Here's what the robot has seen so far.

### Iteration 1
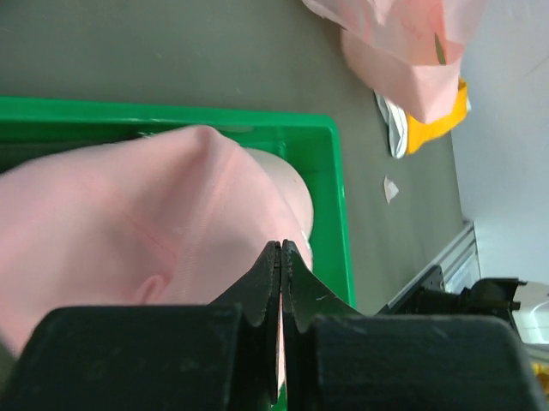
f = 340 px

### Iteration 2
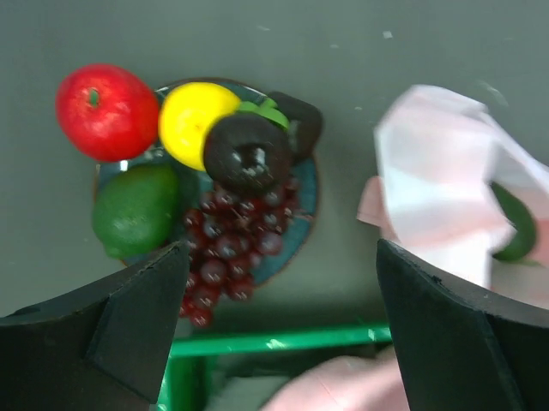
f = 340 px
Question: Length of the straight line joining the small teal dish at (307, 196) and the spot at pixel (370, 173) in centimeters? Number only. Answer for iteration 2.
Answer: 8.2


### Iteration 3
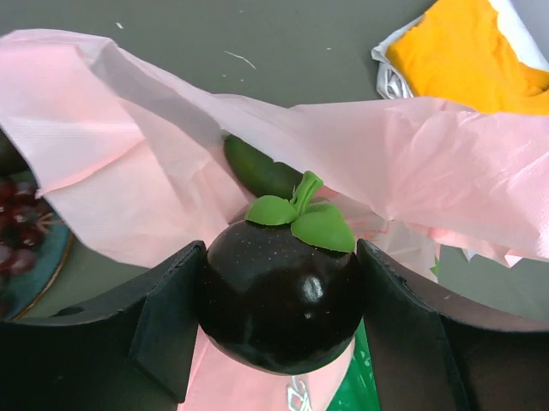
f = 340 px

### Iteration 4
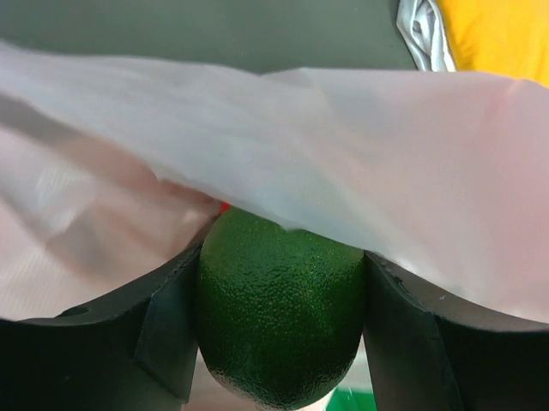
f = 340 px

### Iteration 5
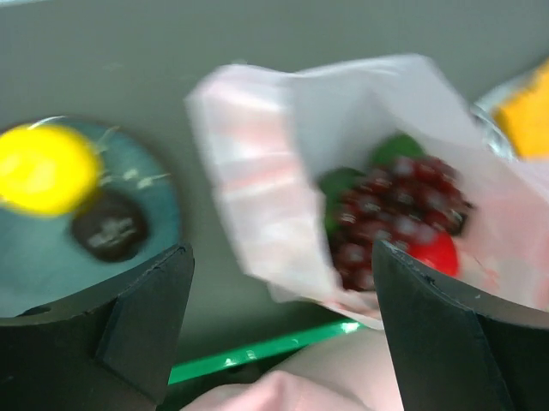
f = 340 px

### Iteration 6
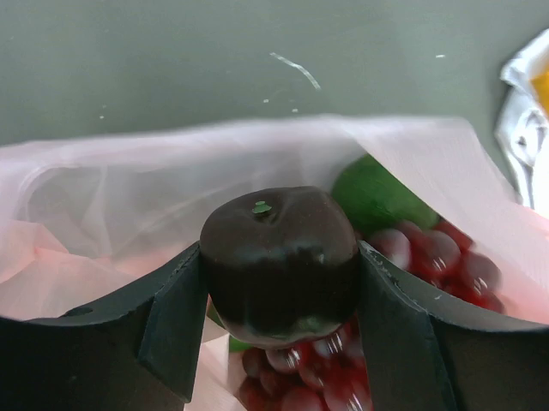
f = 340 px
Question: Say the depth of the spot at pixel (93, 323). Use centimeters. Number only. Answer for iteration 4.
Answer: 6.0

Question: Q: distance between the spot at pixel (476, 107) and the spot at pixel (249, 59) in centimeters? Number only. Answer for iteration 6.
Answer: 19.3

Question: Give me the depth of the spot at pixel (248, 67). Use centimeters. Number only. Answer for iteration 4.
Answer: 26.1

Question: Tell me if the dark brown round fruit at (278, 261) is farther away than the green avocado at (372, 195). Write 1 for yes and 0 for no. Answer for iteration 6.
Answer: 0

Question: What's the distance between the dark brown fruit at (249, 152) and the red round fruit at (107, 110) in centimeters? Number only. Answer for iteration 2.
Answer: 11.7

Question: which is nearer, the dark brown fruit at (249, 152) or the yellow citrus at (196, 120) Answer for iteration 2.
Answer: dark brown fruit

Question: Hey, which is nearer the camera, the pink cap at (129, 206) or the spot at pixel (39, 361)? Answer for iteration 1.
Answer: spot at pixel (39, 361)

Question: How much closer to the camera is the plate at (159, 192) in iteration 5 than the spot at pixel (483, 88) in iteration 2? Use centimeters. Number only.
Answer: 5.2

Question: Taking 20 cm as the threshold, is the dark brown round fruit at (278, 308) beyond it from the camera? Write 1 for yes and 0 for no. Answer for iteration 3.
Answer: 0

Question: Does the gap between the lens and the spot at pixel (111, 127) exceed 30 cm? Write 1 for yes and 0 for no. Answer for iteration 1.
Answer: 0

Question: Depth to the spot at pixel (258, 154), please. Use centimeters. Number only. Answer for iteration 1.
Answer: 30.0

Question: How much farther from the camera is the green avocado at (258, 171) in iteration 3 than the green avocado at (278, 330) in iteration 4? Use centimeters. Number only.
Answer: 21.6

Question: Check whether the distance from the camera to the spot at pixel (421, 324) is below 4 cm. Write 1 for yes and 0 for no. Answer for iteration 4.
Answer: 0

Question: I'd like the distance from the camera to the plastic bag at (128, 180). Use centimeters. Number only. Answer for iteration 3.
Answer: 19.0

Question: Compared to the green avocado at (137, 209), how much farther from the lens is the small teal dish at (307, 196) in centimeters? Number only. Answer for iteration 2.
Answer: 5.8

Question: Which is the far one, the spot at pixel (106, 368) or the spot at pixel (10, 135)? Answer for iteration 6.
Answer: spot at pixel (10, 135)

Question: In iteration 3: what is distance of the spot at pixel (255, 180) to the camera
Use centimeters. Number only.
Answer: 31.9

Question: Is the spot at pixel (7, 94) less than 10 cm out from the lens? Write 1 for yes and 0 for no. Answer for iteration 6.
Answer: 0

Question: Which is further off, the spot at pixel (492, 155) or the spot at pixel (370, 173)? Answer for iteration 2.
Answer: spot at pixel (370, 173)

